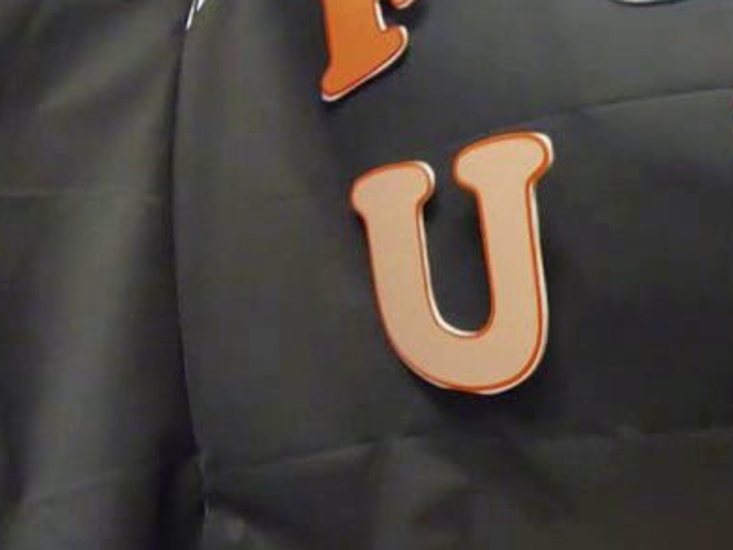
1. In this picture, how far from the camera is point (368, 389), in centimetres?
70.5 centimetres
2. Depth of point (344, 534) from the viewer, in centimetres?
71.2 centimetres
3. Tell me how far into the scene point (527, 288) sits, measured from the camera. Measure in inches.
24.1 inches
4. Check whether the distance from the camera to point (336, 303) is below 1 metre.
yep
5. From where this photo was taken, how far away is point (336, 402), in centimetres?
71.8 centimetres
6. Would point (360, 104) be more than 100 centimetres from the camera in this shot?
nope
